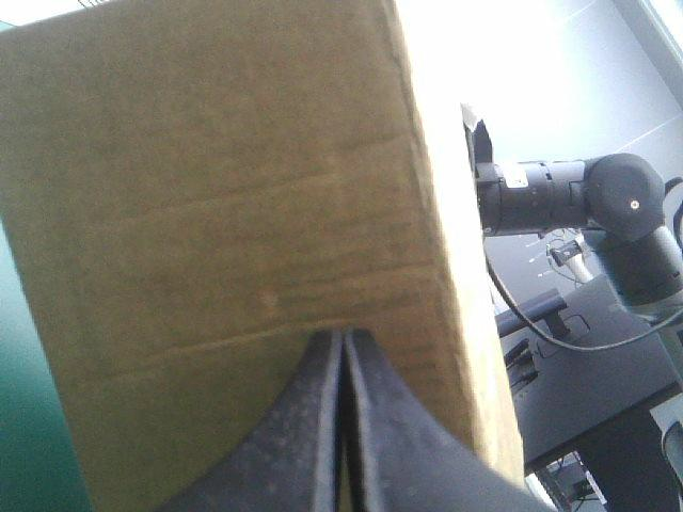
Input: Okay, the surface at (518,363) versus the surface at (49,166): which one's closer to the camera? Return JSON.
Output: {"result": "surface at (49,166)"}
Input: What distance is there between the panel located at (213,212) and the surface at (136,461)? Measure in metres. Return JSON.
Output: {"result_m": 0.064}
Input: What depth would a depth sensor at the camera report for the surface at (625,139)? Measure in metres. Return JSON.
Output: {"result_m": 3.280}
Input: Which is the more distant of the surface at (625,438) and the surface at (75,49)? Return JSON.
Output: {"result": "surface at (625,438)"}
